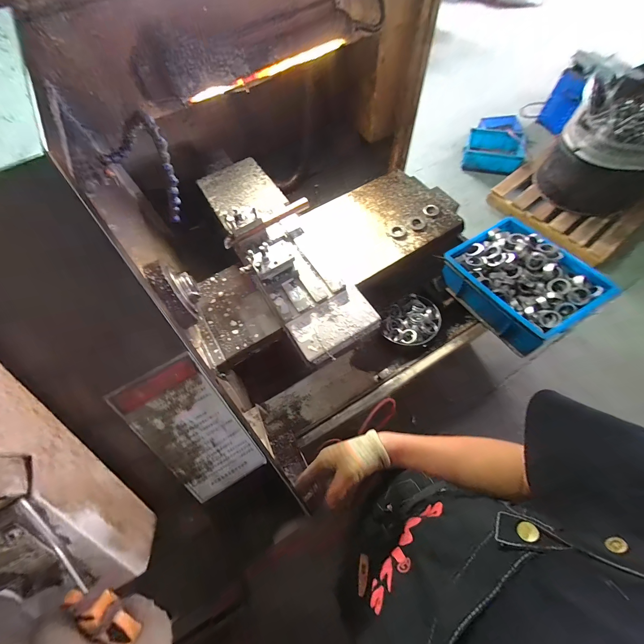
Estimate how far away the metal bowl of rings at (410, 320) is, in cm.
89.9
